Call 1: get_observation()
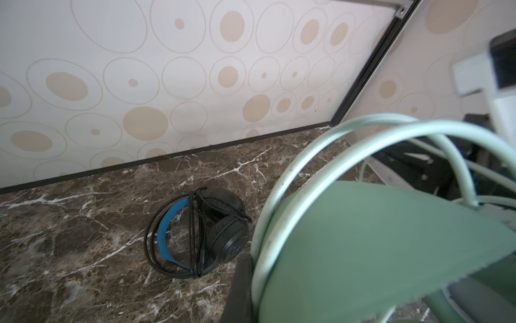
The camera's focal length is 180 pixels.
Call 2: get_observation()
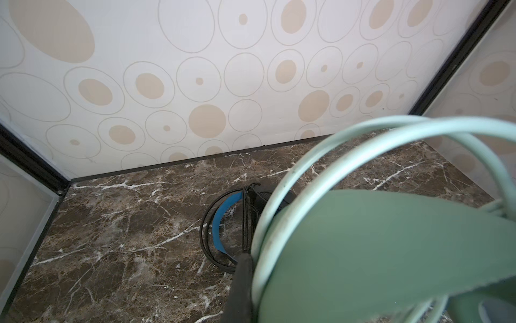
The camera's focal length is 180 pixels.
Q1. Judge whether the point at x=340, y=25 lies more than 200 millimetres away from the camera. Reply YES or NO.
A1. YES

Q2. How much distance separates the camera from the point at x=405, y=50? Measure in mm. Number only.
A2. 512

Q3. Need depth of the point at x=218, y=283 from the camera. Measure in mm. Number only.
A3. 351

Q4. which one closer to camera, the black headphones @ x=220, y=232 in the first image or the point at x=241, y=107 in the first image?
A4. black headphones @ x=220, y=232 in the first image

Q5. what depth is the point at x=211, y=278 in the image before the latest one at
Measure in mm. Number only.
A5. 392

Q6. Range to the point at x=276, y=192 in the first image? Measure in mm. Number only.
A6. 88

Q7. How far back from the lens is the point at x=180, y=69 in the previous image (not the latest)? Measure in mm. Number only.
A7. 422

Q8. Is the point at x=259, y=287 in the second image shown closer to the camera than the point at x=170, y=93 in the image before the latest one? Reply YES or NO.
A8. YES

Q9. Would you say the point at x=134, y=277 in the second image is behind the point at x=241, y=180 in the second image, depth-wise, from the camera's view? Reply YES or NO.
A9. NO

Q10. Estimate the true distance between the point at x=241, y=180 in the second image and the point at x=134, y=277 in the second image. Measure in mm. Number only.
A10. 300

